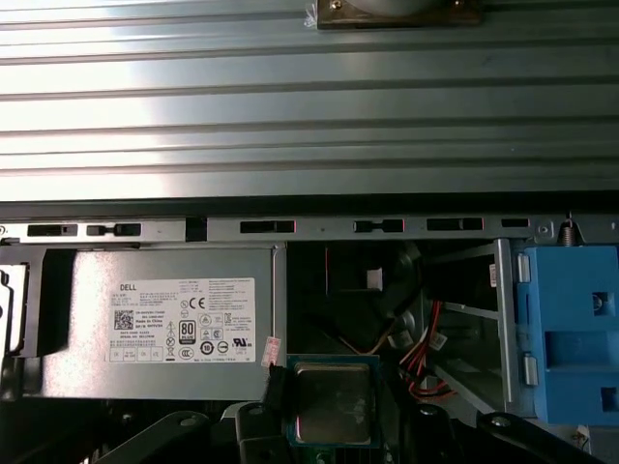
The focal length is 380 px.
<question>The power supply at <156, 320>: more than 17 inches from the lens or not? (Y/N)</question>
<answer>N</answer>
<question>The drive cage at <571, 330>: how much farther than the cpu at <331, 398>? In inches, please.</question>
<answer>Around 0.9 inches, I think.</answer>
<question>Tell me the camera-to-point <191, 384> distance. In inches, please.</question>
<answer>It's 7.6 inches away.</answer>
